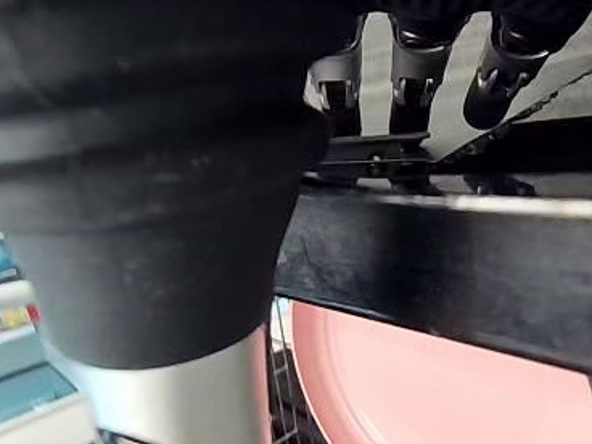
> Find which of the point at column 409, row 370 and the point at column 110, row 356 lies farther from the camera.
the point at column 409, row 370
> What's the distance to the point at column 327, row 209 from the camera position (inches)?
approximately 3.6 inches
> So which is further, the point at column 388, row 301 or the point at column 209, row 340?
the point at column 388, row 301
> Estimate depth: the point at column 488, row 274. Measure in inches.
approximately 2.9 inches
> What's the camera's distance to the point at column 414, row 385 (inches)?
approximately 12.0 inches
